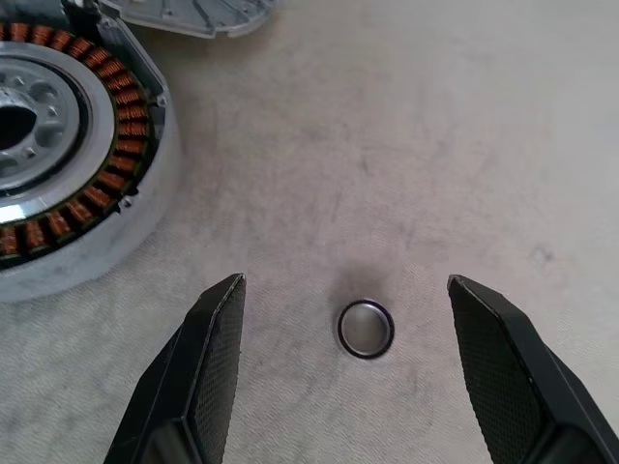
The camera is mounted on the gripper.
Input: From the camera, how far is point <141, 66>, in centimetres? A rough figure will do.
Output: Approximately 13 centimetres
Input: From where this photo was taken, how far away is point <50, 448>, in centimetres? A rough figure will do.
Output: Approximately 10 centimetres
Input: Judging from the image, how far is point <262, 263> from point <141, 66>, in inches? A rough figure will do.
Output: Approximately 3 inches
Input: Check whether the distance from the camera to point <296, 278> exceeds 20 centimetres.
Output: No
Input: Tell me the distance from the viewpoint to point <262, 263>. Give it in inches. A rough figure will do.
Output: Approximately 5 inches
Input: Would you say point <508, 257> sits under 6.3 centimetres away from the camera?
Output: No
